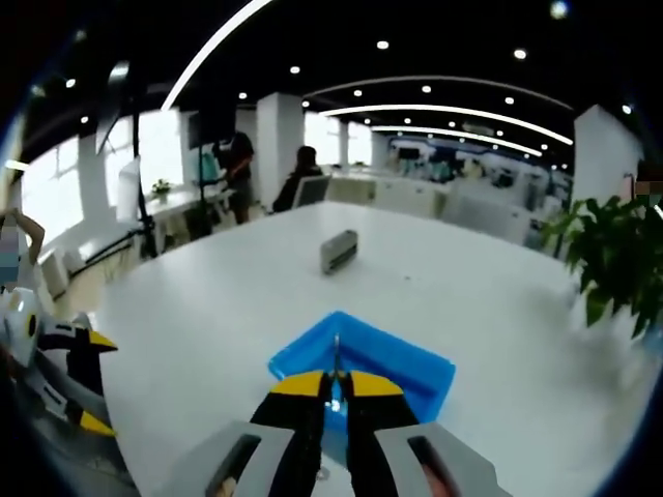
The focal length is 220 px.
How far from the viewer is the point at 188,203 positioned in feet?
5.392

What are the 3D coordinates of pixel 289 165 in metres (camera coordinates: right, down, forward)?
(-0.865, -1.881, 3.836)

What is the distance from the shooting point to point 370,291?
420mm

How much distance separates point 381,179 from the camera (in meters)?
2.741

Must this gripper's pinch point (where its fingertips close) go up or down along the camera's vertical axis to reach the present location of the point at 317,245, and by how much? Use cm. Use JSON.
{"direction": "up", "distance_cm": 11.1}

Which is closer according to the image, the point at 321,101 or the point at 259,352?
the point at 259,352

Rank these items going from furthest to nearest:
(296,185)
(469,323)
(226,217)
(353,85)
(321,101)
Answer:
1. (321,101)
2. (353,85)
3. (226,217)
4. (296,185)
5. (469,323)

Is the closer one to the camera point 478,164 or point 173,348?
point 173,348

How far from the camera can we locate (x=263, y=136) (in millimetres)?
3464

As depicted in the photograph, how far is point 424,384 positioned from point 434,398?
0.90 inches

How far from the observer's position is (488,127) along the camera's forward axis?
3570 mm

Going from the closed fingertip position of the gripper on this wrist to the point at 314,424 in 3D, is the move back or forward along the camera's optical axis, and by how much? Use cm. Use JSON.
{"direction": "back", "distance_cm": 6.6}

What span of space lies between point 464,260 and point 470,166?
17.118 ft

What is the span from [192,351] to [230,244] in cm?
43.8

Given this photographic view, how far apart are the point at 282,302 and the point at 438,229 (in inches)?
26.61

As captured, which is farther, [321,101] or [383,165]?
[383,165]

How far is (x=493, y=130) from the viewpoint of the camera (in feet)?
11.624

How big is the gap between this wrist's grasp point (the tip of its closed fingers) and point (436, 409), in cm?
11.8

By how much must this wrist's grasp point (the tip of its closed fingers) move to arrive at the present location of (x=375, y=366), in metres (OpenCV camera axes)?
(0.048, 0.070, 0.130)

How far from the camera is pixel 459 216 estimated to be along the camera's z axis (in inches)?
51.21

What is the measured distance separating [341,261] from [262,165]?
159.38 inches

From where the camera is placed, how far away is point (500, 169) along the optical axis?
372.2cm

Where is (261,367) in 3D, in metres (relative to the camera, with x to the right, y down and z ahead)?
(-0.097, 0.138, 0.256)

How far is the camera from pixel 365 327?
26.0 centimetres

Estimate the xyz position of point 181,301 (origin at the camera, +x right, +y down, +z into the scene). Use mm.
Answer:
(-316, 80, 367)

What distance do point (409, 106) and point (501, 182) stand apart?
279.2cm

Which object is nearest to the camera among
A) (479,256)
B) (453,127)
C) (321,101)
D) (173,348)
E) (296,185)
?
(173,348)
